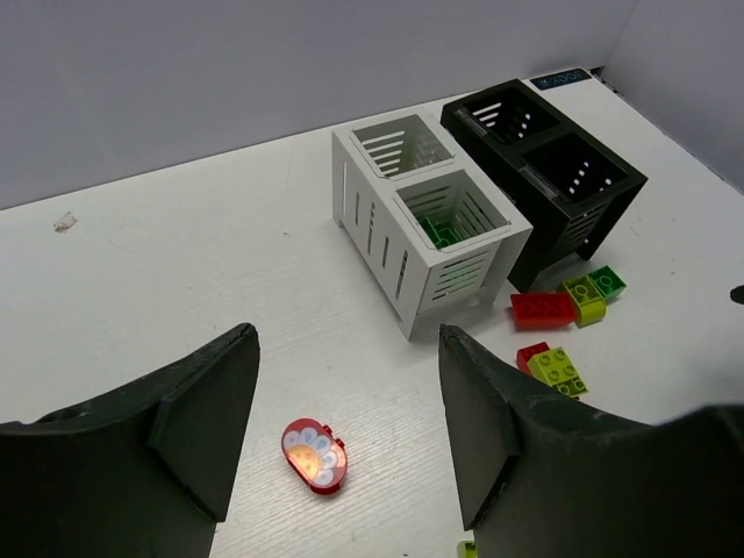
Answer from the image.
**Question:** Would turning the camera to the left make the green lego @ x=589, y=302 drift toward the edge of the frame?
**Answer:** Yes.

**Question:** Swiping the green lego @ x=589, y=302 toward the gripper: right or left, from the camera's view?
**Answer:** Left.

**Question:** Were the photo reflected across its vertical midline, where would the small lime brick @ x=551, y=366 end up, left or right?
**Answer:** Left.

